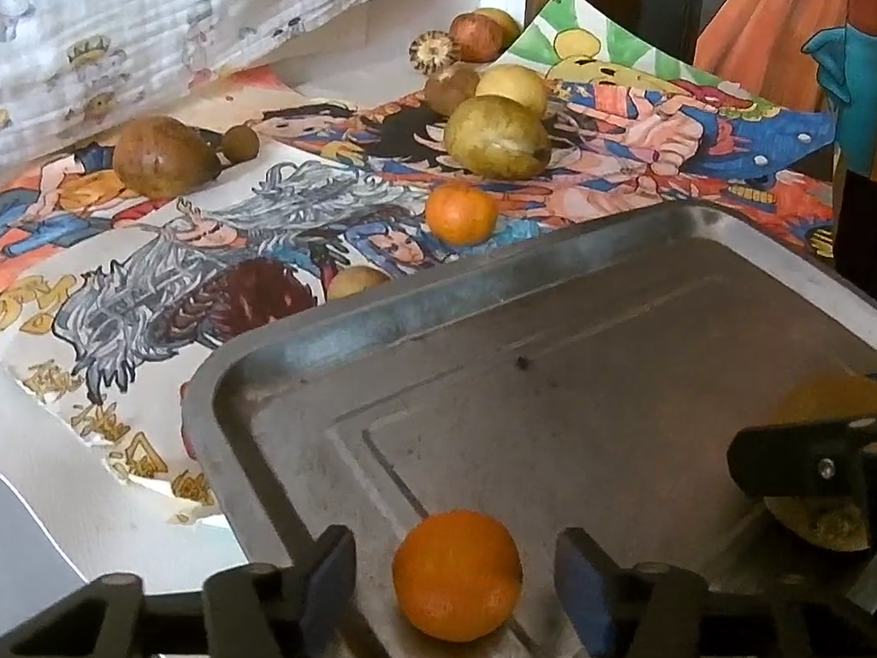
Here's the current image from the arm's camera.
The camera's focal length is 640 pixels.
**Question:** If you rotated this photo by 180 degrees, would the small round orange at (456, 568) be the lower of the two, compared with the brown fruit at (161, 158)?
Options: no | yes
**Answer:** no

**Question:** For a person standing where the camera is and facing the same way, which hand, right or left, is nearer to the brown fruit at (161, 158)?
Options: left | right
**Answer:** left

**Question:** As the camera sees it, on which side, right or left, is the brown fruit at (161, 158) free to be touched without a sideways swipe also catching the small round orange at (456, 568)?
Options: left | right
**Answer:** left

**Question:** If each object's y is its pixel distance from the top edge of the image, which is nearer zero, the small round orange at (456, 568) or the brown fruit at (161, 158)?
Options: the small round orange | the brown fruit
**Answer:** the brown fruit

